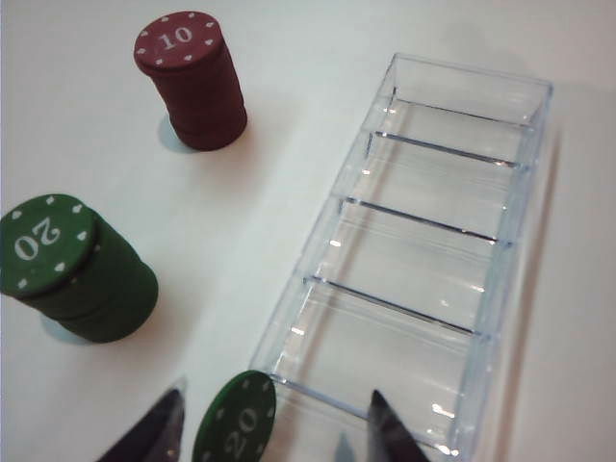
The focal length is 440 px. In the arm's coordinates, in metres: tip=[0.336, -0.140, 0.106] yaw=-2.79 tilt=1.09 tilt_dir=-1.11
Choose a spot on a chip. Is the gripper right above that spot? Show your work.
Chip: pixel (234, 433)
Spot straight below the gripper: (328, 449)
Error right in the picture ≈ -0.025 m
Error up in the picture ≈ 0.002 m
Picture right, in the arm's axes = (cos(yaw), sin(yaw)) = (cos(-2.79), sin(-2.79)) = (-0.939, -0.344)
Picture up, in the arm's axes = (-sin(yaw), cos(yaw)) = (0.344, -0.939)
Move = error right × picture right + error up × picture up = -0.025 × (-0.939, -0.344) + 0.002 × (0.344, -0.939) = (0.024, 0.007) m
Target = tip + move = (0.336, -0.140) + (0.024, 0.007) = (0.360, -0.133) m
Distance to move = √(0.024² + 0.007²) = 0.025 m
Lined up (within 0.02 m)? 0.025 ≥ 0.02, so no
